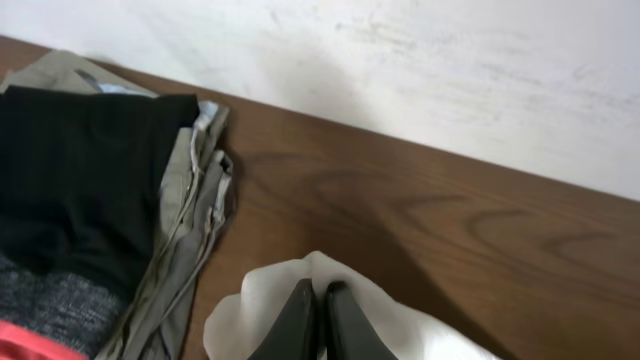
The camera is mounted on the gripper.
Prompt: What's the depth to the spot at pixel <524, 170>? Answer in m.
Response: 0.454 meters from the camera.

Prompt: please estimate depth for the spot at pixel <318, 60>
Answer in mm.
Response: Close to 367 millimeters.

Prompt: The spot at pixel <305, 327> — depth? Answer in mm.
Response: Roughly 66 millimeters from the viewpoint.

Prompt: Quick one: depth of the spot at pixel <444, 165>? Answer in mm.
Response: That's 441 millimeters.

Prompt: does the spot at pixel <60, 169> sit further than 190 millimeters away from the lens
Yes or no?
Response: Yes.

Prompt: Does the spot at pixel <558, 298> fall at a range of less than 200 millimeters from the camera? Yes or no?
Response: No.

